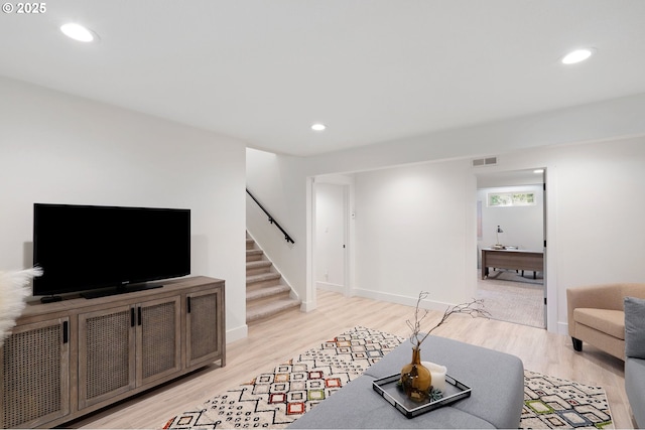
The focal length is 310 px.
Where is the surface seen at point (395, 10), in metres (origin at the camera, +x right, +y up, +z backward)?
(0.36, 1.00, -1.52)

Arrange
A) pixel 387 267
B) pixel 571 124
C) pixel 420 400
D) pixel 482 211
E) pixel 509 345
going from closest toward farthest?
1. pixel 420 400
2. pixel 571 124
3. pixel 509 345
4. pixel 387 267
5. pixel 482 211

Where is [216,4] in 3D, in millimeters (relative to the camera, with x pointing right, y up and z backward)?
(-505, 1000, -1478)

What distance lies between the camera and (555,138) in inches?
114

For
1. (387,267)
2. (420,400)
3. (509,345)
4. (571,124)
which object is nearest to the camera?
(420,400)

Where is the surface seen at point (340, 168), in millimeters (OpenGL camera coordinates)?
(252, 663, -4449)

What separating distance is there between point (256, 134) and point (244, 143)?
1.08 ft

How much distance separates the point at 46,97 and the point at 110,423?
2.48 metres

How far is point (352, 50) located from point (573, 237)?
365 centimetres

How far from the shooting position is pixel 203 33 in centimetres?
171

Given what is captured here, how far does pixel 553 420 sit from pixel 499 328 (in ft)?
6.55

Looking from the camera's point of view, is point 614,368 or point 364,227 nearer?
point 614,368

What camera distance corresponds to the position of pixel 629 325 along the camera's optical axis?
218cm

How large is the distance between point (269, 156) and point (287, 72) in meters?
3.27

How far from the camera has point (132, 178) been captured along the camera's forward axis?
9.55ft

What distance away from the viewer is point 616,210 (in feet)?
11.7

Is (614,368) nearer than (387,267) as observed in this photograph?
Yes

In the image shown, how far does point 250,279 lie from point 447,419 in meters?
3.69

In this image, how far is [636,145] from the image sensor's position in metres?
3.45

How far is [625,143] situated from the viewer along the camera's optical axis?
11.5 ft

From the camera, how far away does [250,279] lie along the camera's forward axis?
4770 mm

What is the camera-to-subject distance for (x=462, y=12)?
154cm

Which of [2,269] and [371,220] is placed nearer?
[2,269]
